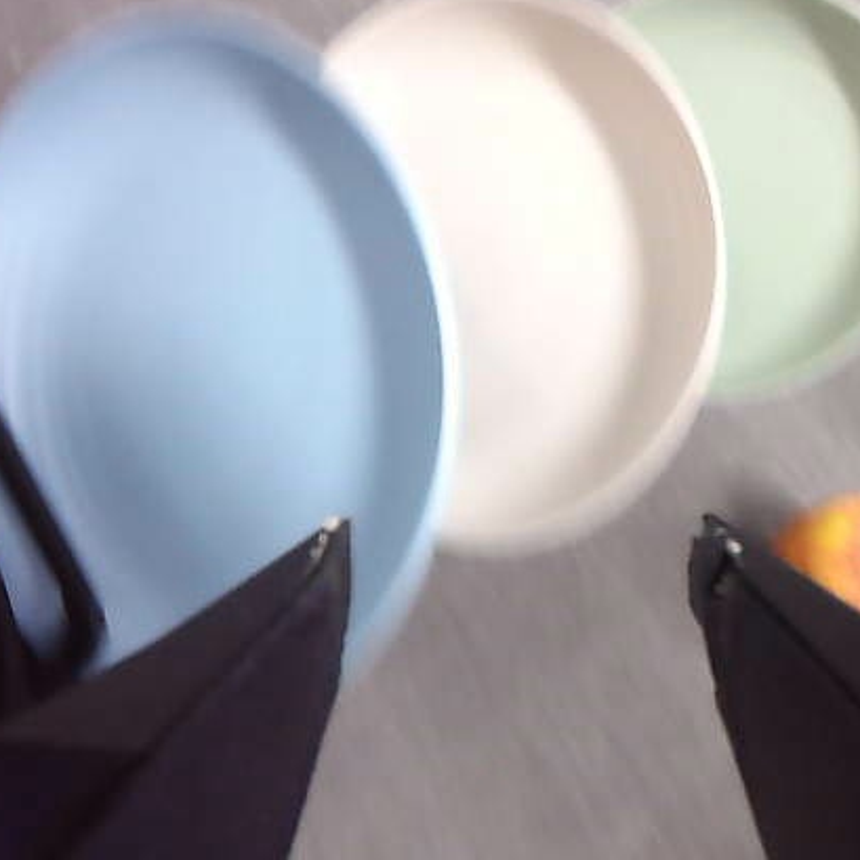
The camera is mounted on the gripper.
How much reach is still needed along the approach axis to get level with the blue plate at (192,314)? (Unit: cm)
18.0
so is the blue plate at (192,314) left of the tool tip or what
Yes
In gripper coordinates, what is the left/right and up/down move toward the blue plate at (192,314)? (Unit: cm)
left 10.7, then down 2.4
